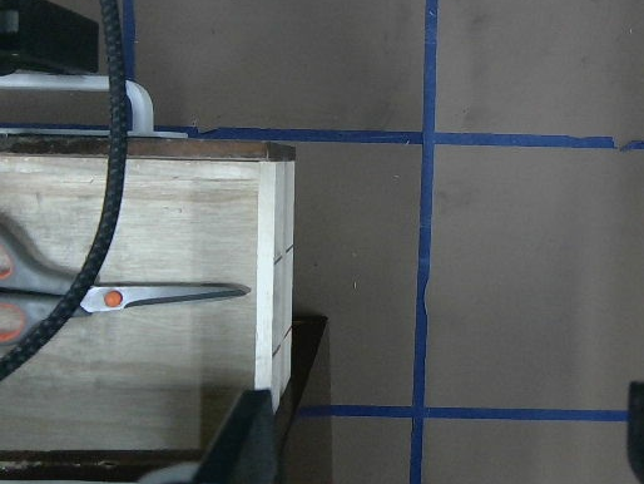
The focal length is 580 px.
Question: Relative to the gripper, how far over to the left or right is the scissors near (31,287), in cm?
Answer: I'd say 24.2cm left.

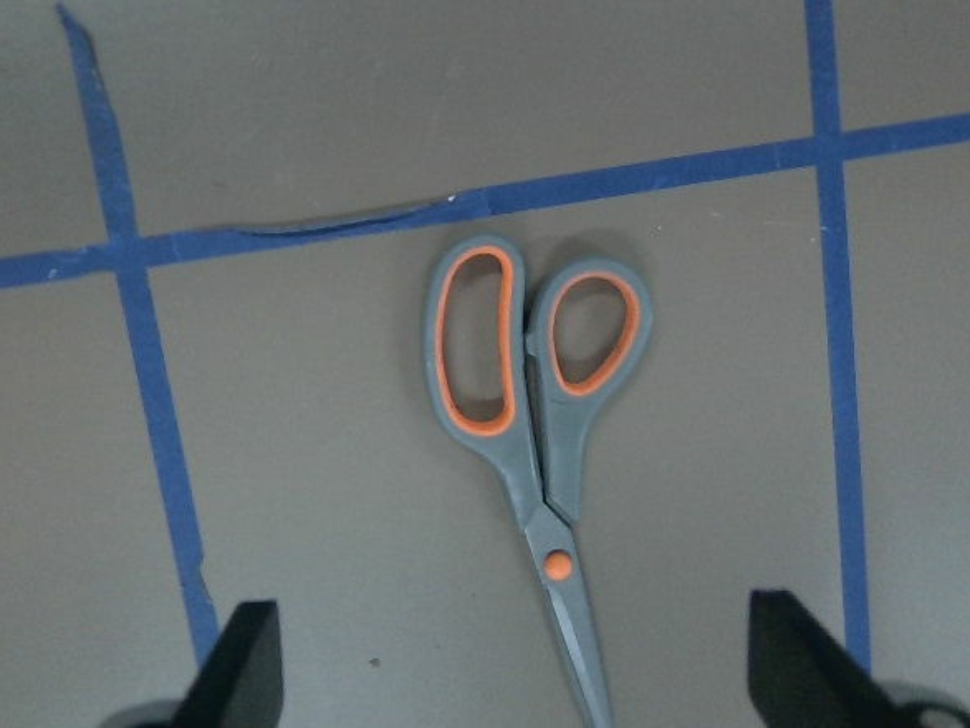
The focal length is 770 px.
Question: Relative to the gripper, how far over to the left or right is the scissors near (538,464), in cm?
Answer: I'd say 1.7cm right.

